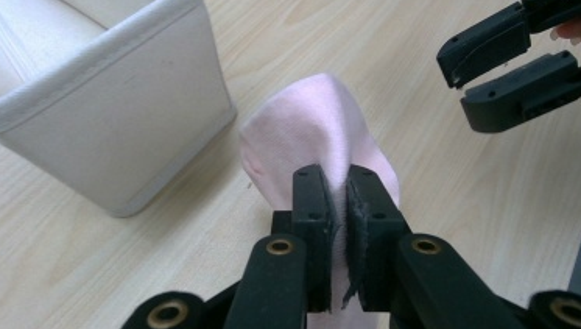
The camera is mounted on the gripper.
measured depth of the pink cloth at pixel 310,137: 108 millimeters.
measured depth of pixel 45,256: 197 millimeters.
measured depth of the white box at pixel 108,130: 156 millimeters.
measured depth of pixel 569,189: 214 millimeters.
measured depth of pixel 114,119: 156 millimeters.
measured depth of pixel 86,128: 146 millimeters.
